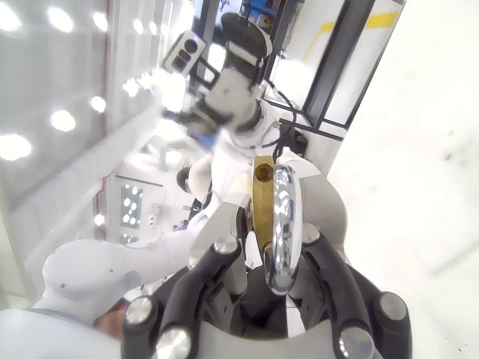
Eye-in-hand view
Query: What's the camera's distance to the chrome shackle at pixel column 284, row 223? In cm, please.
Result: Roughly 8.1 cm.
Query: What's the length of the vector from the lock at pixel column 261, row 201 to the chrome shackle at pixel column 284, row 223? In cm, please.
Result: Looks like 2.4 cm.
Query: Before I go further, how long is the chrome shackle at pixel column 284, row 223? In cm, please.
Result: 4.5 cm, roughly.
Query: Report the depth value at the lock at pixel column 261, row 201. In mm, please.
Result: I'd estimate 102 mm.
